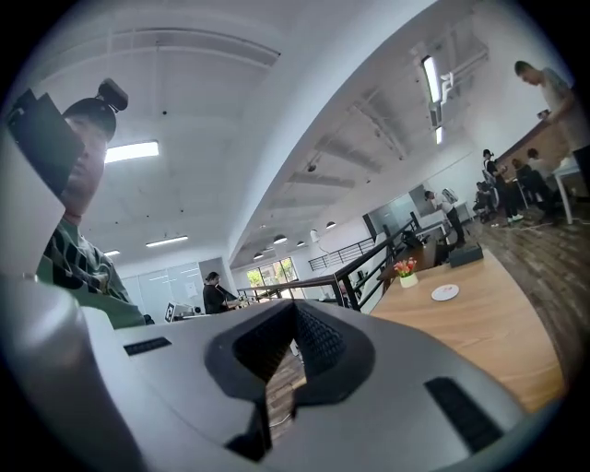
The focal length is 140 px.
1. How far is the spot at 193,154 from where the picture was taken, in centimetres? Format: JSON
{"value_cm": 212.7}
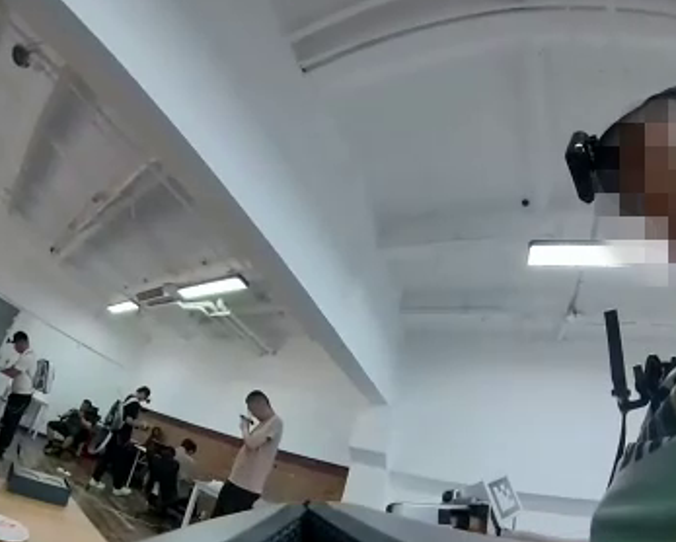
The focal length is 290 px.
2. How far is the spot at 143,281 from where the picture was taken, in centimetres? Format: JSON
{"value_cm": 463.7}
